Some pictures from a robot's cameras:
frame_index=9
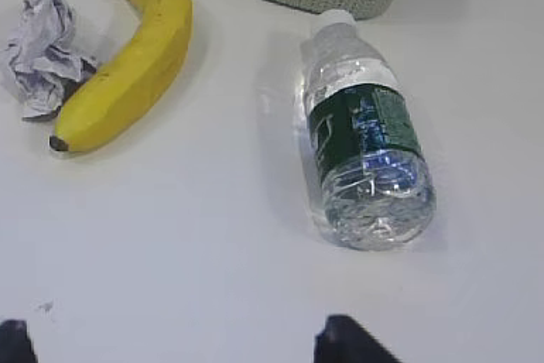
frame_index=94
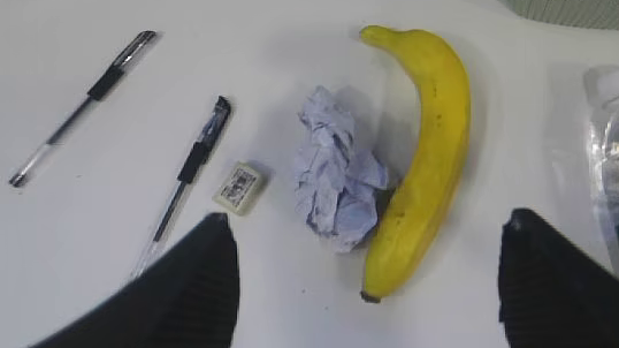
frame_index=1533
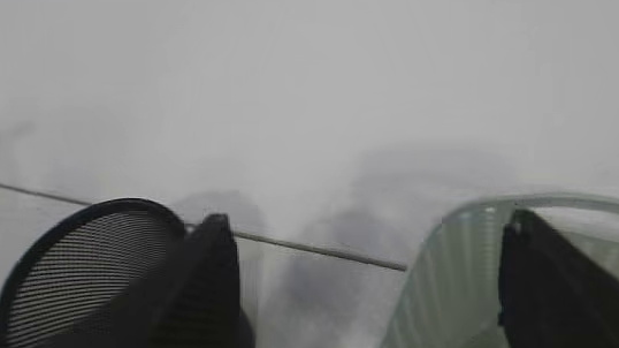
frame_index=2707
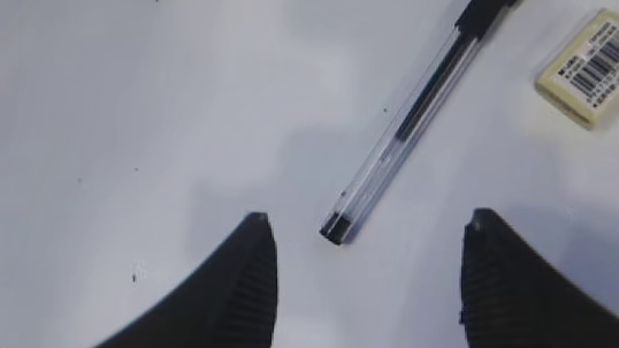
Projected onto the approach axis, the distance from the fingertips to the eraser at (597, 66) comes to 5.9 centimeters.
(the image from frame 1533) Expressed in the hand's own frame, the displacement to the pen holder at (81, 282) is 13.7 centimeters left, 11.9 centimeters down and 12.3 centimeters forward.
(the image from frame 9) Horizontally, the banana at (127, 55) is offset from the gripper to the left.
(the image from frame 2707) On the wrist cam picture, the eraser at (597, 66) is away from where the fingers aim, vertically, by 1.4 centimeters up.
